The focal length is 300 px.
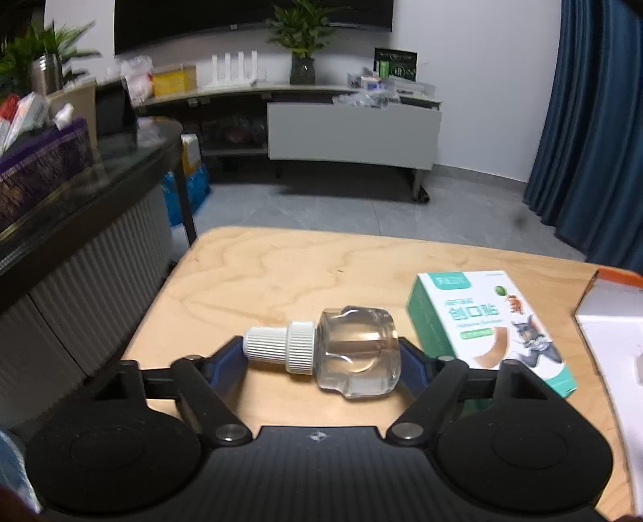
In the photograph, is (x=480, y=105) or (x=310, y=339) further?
(x=480, y=105)

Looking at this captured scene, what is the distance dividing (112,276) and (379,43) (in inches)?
55.64

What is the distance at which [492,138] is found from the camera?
129.1 centimetres

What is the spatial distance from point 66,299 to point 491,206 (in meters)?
1.525

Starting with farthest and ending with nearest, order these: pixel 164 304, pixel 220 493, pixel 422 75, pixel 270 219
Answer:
pixel 422 75 > pixel 270 219 > pixel 164 304 > pixel 220 493

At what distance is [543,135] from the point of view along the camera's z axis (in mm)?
1099

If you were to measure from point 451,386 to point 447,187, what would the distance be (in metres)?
1.472

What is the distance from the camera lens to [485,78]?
1084 millimetres

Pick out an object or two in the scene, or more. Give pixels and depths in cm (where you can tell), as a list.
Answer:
- clear glass bottle (354, 353)
- green plaster box (482, 329): 14.4 cm

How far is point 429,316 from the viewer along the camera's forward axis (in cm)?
16.1

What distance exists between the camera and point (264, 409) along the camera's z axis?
0.455ft

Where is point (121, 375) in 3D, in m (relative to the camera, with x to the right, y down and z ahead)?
(-0.066, 0.033, 0.079)

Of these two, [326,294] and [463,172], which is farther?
[463,172]

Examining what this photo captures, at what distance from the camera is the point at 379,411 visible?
0.140m

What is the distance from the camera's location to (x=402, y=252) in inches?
9.75

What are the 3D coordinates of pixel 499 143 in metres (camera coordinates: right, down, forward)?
(0.960, -0.706, 1.296)

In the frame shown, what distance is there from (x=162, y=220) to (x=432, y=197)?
1131 mm

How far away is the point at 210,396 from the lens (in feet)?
0.245
